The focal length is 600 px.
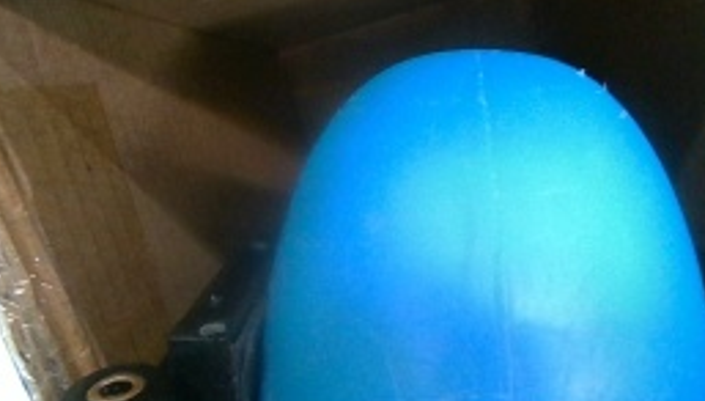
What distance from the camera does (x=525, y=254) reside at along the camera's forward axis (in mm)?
66

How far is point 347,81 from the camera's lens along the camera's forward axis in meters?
0.229

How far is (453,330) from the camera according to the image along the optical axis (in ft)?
0.212

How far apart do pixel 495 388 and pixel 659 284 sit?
25mm

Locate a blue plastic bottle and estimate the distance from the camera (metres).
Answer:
(484, 317), 0.064 metres

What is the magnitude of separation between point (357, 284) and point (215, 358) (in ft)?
0.063

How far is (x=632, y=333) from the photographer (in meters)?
0.065

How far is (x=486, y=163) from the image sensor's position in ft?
0.232

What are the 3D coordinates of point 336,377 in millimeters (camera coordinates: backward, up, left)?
(-68, -21, 2)

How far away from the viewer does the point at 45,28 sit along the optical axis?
0.338ft

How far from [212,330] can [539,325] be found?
0.128 ft

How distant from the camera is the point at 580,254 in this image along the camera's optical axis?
2.63 inches

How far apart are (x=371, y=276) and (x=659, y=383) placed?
35 mm

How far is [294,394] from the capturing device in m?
0.071

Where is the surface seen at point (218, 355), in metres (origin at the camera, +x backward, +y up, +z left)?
(-0.072, -0.019, 0.016)
